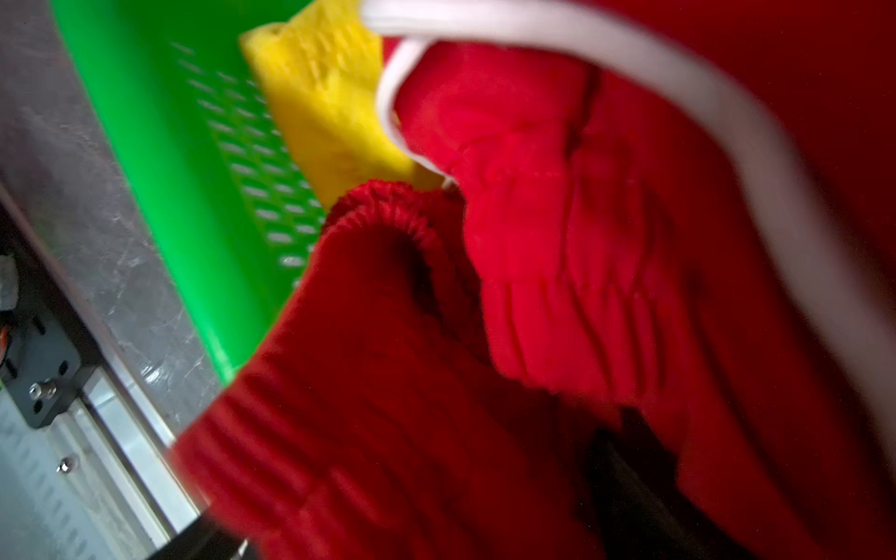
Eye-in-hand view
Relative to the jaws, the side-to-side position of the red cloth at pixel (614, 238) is 0.03 meters right.
